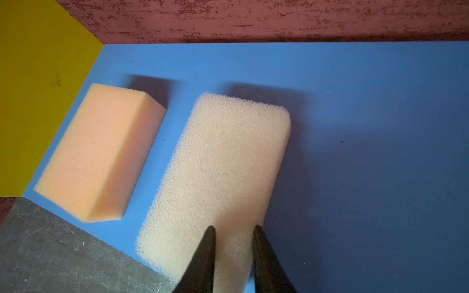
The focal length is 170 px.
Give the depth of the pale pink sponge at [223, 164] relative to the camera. about 10.3 centimetres
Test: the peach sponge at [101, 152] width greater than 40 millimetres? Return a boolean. true
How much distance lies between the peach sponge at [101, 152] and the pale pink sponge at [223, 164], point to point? about 10.1 centimetres
